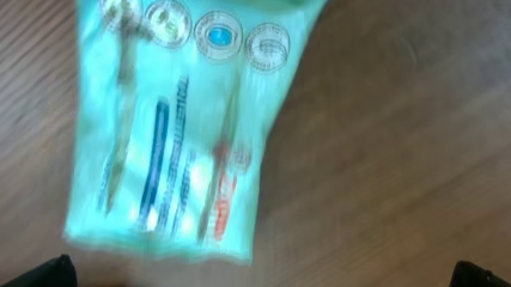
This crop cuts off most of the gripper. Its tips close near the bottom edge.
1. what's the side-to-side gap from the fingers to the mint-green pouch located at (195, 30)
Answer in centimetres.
left by 2.0 cm
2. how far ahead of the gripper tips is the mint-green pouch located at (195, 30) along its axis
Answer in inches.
about 1.9 in
